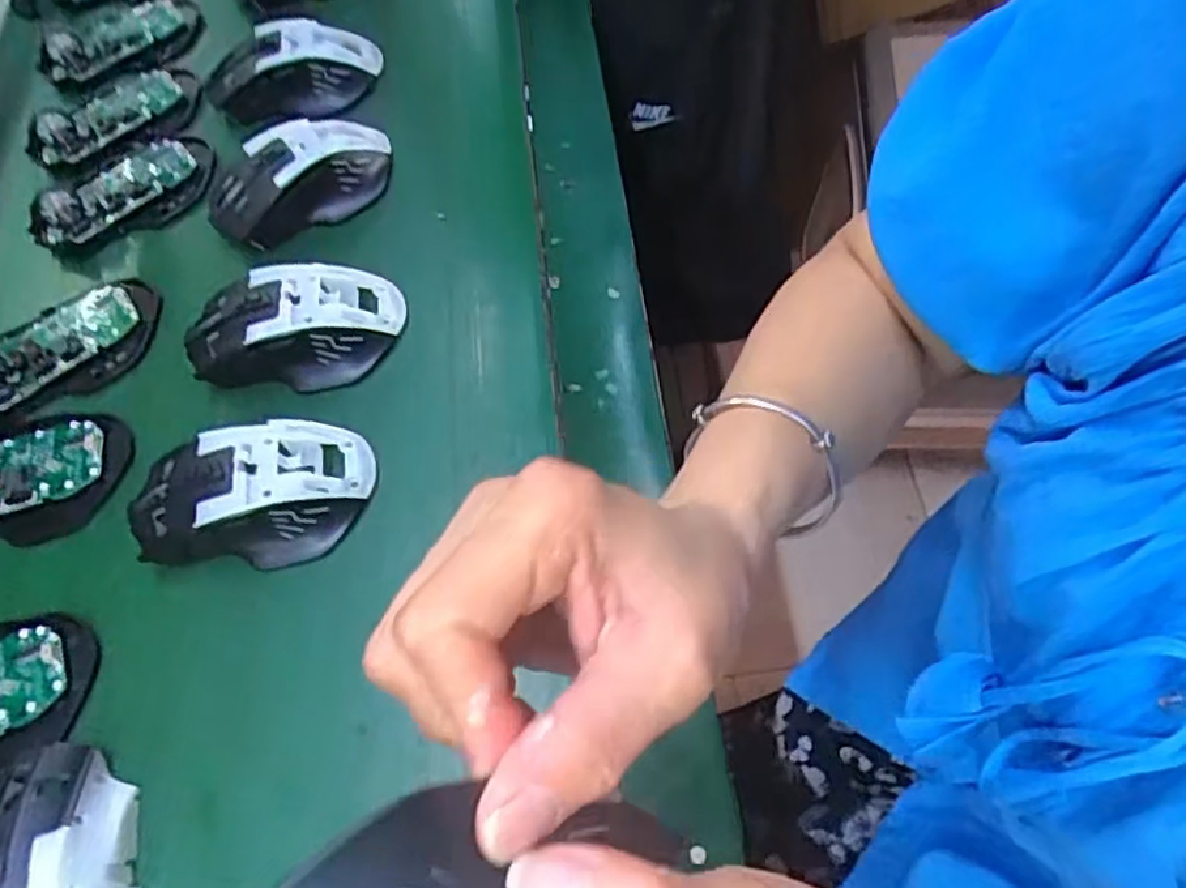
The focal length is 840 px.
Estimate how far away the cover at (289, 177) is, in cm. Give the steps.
Opposite edges: (209, 214), (391, 144)
Physical size ≈ 11.8 cm
Apparent size = sqrt((391 - 209)^2 + (214 - 144)^2) = 195 px
Depth = focal length * physical size / apparent size = 840 * 11.8 / 195 = 50.8 cm
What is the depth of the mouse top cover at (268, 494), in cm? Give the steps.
Opposite edges: (136, 496), (373, 494)
Physical size ≈ 11.4 cm
Apparent size = sqrt((373 - 136)^2 + (496 - 494)^2) = 237 px
Depth = focal length * physical size / apparent size = 840 * 11.4 / 237 = 40.4 cm
